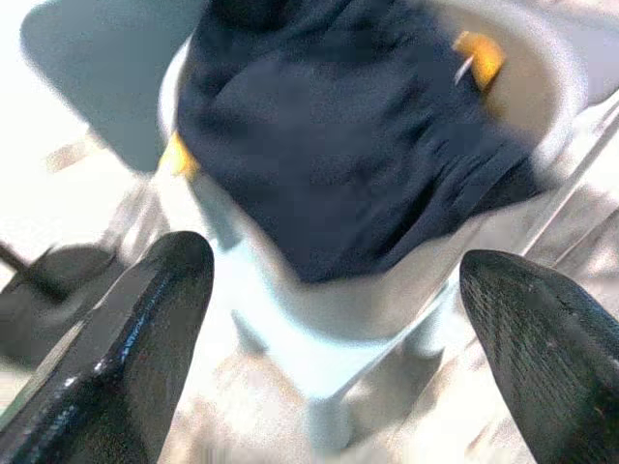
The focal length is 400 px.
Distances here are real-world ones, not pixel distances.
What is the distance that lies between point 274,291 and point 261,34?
0.313 m

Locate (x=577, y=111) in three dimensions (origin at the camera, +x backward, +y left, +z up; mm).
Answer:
(-264, -182, 81)

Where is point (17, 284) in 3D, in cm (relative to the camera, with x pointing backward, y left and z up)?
(-88.1, 65.8, -12.3)

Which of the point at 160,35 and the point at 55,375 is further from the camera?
the point at 160,35

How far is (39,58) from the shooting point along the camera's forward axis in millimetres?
330

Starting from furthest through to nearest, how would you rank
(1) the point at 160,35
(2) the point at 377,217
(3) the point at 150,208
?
(3) the point at 150,208, (1) the point at 160,35, (2) the point at 377,217

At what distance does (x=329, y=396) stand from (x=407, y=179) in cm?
35.7

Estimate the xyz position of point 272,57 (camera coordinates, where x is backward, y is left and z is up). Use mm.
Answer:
(-248, 24, 109)

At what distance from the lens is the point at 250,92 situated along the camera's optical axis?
22.6 centimetres

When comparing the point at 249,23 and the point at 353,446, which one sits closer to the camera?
the point at 249,23

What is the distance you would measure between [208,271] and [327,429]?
60.9 centimetres

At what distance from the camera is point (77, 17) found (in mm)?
332

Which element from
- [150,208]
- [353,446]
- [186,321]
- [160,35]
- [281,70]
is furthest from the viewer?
[150,208]

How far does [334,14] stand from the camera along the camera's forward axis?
262mm

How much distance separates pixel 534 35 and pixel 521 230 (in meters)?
0.687

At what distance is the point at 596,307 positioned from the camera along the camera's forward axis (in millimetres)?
67

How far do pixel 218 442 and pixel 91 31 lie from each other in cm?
67.0

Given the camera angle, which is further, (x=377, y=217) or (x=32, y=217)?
(x=32, y=217)

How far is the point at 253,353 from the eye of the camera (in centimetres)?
79.1

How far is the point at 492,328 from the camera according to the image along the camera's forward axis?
8.8cm

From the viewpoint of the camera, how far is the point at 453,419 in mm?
708

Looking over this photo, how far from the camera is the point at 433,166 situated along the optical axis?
0.668 feet

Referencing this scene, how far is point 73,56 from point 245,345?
58.3cm
